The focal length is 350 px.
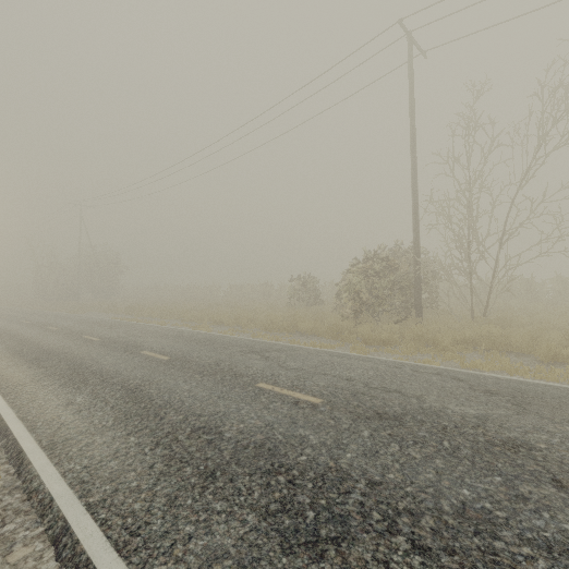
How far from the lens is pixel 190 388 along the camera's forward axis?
6783 mm

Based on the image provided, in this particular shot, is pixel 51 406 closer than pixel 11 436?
No

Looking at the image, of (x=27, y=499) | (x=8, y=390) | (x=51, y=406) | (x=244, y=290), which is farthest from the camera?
(x=244, y=290)

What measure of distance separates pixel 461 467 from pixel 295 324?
416 inches

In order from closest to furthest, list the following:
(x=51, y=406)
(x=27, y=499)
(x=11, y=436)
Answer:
(x=27, y=499), (x=11, y=436), (x=51, y=406)

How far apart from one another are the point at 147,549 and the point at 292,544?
4.02ft

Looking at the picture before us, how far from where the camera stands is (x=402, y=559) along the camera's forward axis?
2804mm

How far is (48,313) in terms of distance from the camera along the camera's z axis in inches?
990

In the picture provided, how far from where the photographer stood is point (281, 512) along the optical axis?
10.9 feet

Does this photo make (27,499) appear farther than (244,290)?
No

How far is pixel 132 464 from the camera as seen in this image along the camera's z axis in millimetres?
4226

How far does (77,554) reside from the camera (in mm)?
2992

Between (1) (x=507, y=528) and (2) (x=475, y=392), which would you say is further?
(2) (x=475, y=392)

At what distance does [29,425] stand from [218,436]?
10.9 feet

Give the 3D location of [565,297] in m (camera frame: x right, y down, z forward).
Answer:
(14.15, 0.62, 18.81)

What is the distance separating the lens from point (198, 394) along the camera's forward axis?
254 inches

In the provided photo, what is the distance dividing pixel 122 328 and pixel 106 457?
1211 centimetres

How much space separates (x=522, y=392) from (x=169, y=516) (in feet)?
19.3

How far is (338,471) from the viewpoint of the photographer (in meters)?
3.93

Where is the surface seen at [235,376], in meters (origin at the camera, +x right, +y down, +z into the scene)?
(-1.06, 1.96, 7.44)

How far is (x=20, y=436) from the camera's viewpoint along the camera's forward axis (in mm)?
5145

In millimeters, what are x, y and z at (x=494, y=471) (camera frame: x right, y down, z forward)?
(2157, 1937, 3874)
